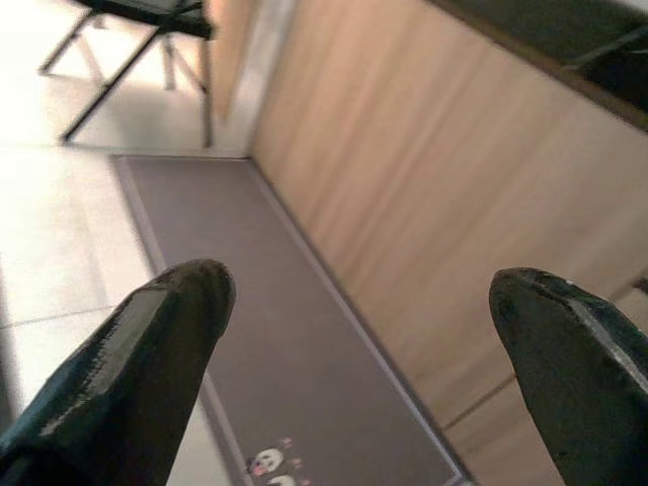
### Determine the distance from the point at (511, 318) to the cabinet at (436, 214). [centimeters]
roughly 84.8 cm

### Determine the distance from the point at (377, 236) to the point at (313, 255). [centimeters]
roughly 20.8 cm

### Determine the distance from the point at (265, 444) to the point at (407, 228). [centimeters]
roughly 56.1 cm

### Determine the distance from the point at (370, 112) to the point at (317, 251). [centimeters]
roughly 42.6 cm

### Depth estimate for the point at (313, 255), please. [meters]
roughly 1.178 m

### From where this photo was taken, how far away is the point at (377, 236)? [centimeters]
roughly 106.9 cm

